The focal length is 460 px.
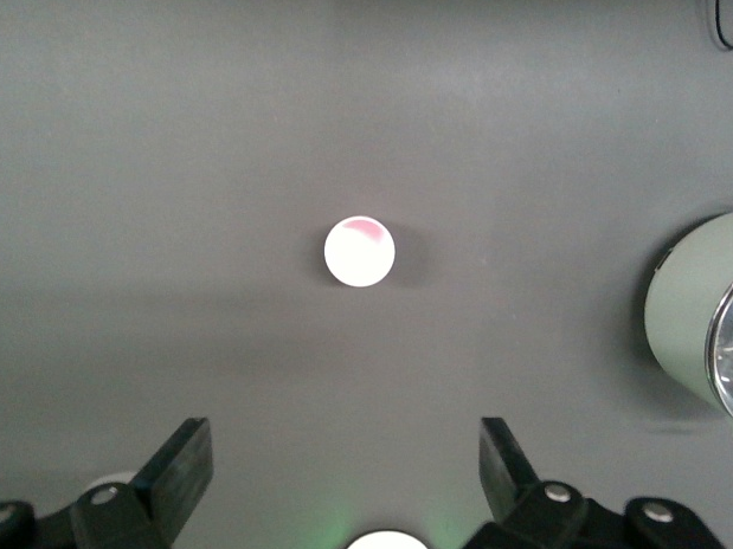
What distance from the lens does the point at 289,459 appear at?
65.0cm

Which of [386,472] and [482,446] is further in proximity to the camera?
[386,472]

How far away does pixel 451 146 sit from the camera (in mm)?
544

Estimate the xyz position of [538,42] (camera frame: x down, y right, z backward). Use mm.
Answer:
(-264, 195, -515)

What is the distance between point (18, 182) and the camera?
555 millimetres

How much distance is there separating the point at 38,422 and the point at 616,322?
0.803 metres

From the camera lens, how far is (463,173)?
55.2 centimetres

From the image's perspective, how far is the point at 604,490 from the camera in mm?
661

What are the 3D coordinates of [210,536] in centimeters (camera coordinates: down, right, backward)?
(39.4, -23.5, -68.3)

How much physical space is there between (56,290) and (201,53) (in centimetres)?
35.5

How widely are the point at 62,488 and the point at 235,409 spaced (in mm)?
293

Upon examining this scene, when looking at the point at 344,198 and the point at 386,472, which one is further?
the point at 386,472

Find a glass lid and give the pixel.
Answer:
(730, 356)

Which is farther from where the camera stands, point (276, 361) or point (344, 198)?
point (276, 361)

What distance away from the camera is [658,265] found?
572mm

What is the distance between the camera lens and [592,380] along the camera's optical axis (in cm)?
61.9

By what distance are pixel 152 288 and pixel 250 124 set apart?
0.801 feet

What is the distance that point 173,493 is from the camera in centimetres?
12.4
